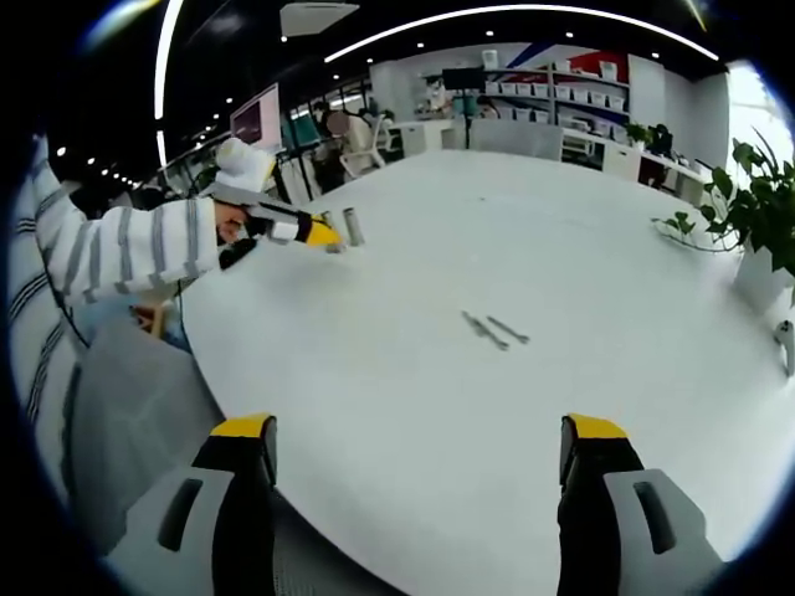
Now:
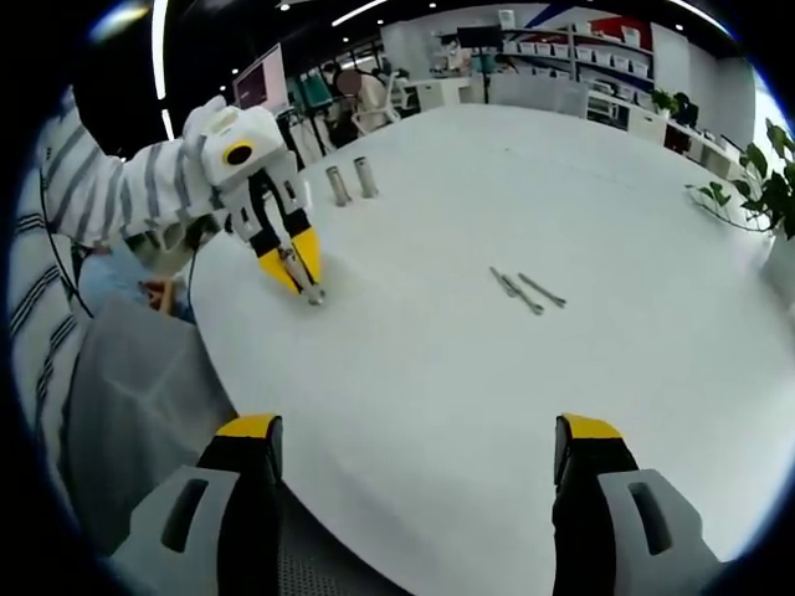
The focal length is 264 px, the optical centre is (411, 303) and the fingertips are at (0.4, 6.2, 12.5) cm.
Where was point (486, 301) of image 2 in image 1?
[458, 342]
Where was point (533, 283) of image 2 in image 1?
[500, 324]
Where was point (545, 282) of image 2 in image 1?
[511, 323]
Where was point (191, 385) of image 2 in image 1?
[187, 408]
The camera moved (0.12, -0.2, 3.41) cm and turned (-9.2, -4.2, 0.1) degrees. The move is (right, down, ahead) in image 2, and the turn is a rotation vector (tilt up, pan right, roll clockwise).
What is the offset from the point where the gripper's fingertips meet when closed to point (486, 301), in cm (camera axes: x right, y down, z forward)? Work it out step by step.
Same point in image 1: (458, 342)
Lens distortion: small
Corrected for the turn = (458, 342) rotated by (9.2, 4.2, -0.1) degrees = (478, 299)
Disparity in x = 478 - 486 = -8 px, too small to triangulate
Depth by eye ≈ 21.7 cm
Right of the camera ≈ 6.4 cm
Down from the camera ≈ -0.2 cm
From the fingertips = (right, down, depth) - fingertips = (6.4, -0.2, 21.7) - (0.4, 6.2, 12.5) = (6.0, -6.4, 9.2) cm
Between the fingers? no
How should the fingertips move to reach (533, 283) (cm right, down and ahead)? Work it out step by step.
Same point in image 1: (500, 324)
Lens distortion: too large to triangulate
Depth by eye ≈ 21.5 cm
Right of the camera ≈ 10.8 cm
Down from the camera ≈ -1.7 cm
From the fingertips = (right, down, depth) - fingertips = (10.8, -1.7, 21.5) - (0.4, 6.2, 12.5) = (10.4, -7.9, 9.0) cm
Between the fingers? no
